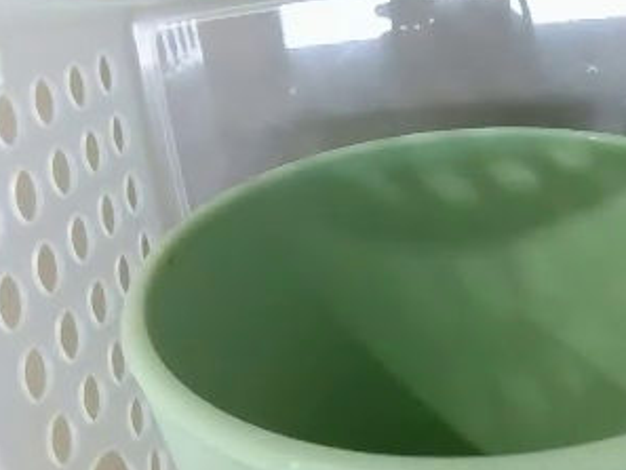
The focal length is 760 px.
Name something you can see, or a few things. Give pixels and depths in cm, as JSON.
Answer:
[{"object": "pale green cup", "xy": [477, 464], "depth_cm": 5.8}]

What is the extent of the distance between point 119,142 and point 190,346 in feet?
0.20

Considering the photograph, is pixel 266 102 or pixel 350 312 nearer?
pixel 350 312

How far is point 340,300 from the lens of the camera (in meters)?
0.12

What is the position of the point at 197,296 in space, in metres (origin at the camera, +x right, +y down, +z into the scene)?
(-0.015, 0.008, 0.100)

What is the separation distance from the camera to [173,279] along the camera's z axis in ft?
0.31

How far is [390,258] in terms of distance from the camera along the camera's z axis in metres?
0.12

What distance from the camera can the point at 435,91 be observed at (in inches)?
6.01

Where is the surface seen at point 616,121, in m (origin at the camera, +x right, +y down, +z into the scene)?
(0.063, -0.025, 0.150)

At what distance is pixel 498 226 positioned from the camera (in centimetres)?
11.8

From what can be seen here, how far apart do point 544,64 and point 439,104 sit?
2.3cm

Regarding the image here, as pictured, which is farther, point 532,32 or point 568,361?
point 532,32

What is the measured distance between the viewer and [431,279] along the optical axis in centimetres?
12.2

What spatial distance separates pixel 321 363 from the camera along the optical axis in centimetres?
12.1

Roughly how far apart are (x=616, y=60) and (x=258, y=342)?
0.09m

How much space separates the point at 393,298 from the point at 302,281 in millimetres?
16

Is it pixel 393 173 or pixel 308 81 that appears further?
pixel 308 81

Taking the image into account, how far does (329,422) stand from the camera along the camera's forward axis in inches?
4.86
